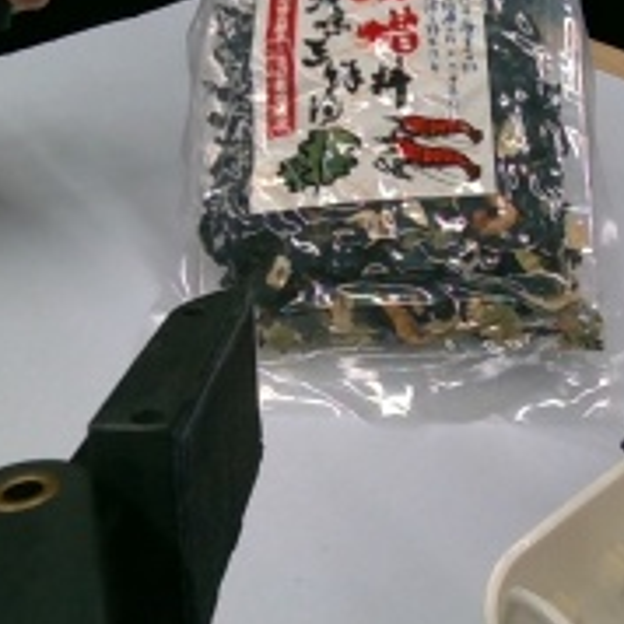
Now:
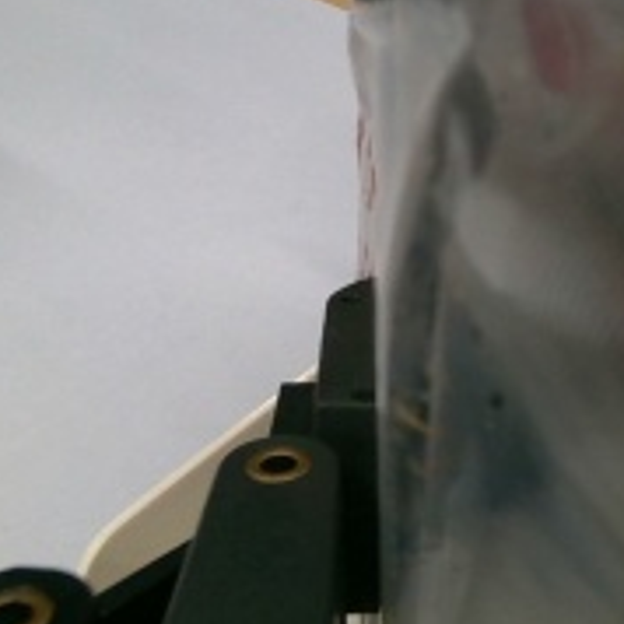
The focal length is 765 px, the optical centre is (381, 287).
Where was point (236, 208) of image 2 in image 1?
hidden
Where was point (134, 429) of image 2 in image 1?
[444, 461]
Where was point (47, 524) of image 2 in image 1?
[367, 548]
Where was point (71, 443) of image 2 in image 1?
[381, 468]
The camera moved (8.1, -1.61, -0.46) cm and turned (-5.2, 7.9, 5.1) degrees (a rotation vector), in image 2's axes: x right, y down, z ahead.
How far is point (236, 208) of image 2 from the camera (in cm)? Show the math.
Same point in image 1: hidden, so can't triangulate
Estimated depth ≈ 37.3 cm
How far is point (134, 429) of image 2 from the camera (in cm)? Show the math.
Same point in image 1: (444, 461)
Lens distortion: small
Without the rotation = (444, 461) rotated by (5.2, -7.9, -5.1) degrees = (350, 387)
Shift in x = 350 − 134 = 216 px
Pixels from centre = 350 − 381 = -31 px
Depth = (focal length × move right − pixels from centre × move ahead) / shift = (765 × 8.1 − (-31) × (-0.46)) / 216 = (6196.5 − 14.26) / 216 = 6182.24 / 216 = 28.6 cm
